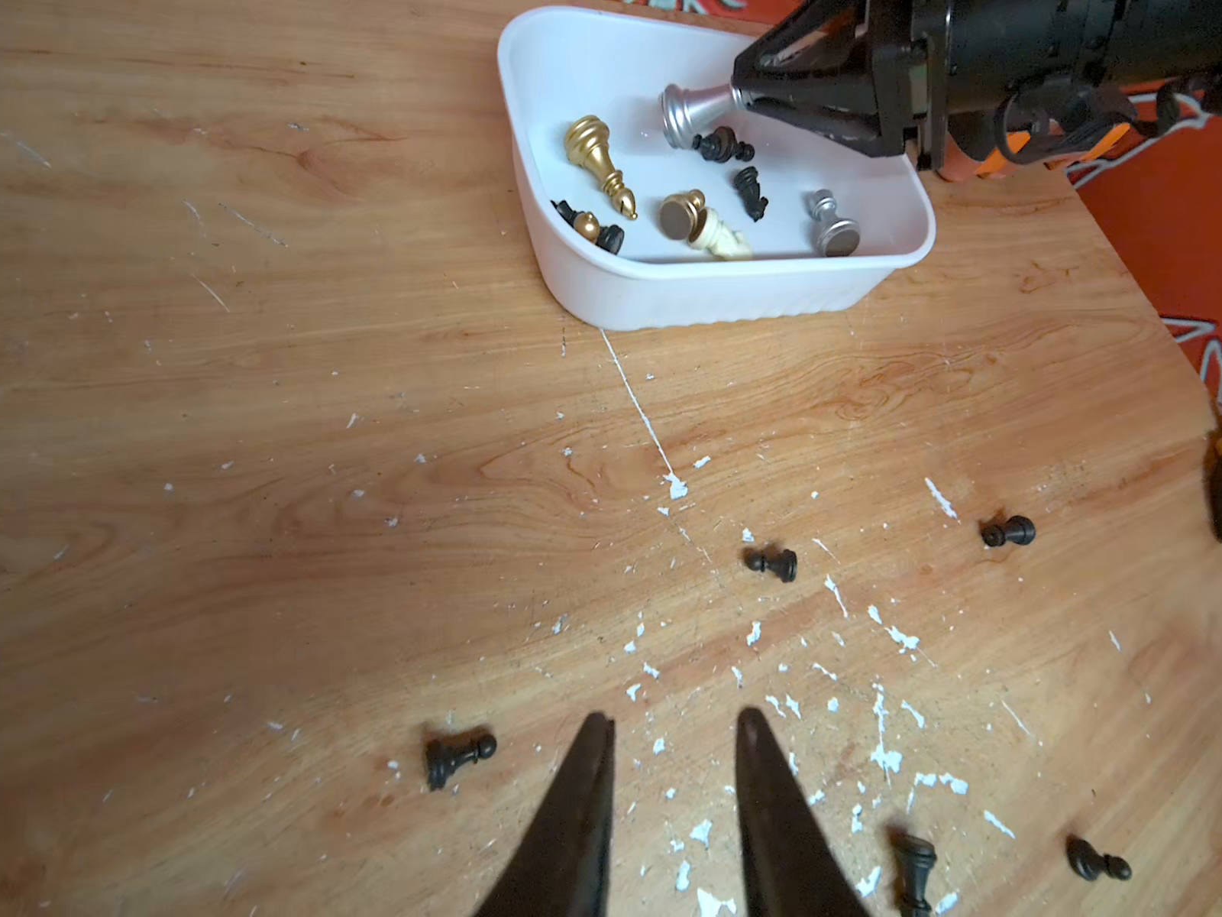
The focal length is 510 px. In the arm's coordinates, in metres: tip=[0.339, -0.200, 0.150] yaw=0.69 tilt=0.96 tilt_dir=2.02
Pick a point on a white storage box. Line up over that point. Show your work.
White storage box: pixel (707, 292)
Going straight down, the gripper lands at: (567, 722)
Offset right in the image ≈ 0.047 m
Offset up in the image ≈ 0.179 m
Image right, in the arm's axes = (cos(yaw), sin(yaw)) = (cos(0.69), sin(0.69)) = (0.771, 0.637)
Image up, in the arm's axes = (-sin(yaw), cos(yaw)) = (-0.637, 0.771)
Move = offset right * image right + offset up * image up = 0.047 * (0.771, 0.637) + 0.179 * (-0.637, 0.771) = (-0.078, 0.168) m
Goal = tip + move = (0.339, -0.200) + (-0.078, 0.168) = (0.261, -0.032) m
Length of the move = sqrt((-0.078)^2 + 0.168^2) = 0.185 m
Already lined up (within 0.02 m)? 0.185 >= 0.02, so no
